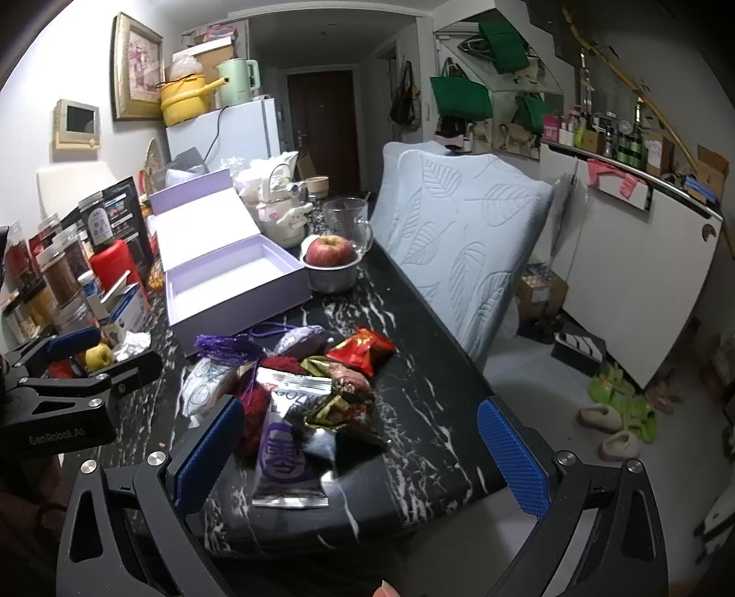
which one closer to camera, the spot at (398, 346) or the spot at (551, 380)? -> spot at (398, 346)
Which is closer to where the photo was taken from, the red packet at (363, 352) or the pale blue cushioned chair at (464, 244)? -> red packet
the spot at (353, 108) or the spot at (598, 273) nearer to camera -> spot at (598, 273)
From the camera's viewpoint, is the spot at (322, 109) closer in than the spot at (419, 553)? -> no
What depth does the camera see the spot at (399, 235) at? Use inches. No need to be exact. Number only. -> 27
